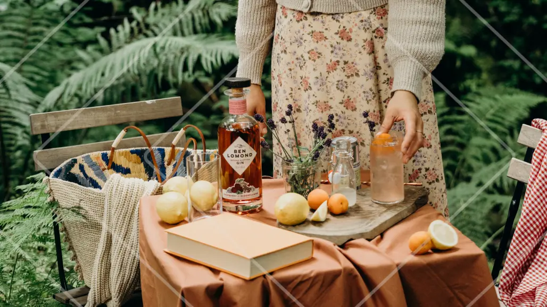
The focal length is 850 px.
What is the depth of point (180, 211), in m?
1.599
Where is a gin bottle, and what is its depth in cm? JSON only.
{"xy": [240, 153], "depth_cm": 162.1}
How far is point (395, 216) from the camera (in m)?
1.574
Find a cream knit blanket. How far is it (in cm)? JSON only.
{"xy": [119, 241], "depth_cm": 199.0}
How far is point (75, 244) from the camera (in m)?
2.258
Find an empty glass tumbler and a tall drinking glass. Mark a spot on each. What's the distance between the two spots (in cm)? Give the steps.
Empty glass tumbler: pixel (203, 185), depth ≈ 160.4 cm
Tall drinking glass: pixel (387, 169), depth ≈ 162.4 cm
Gap across the image ≈ 35.0 cm
Depth gap = 162.4 − 160.4 = 2.0 cm
Distance = √(gap across the image² + depth gap²) = √(35.0² + 2.0²) = 35.1 cm
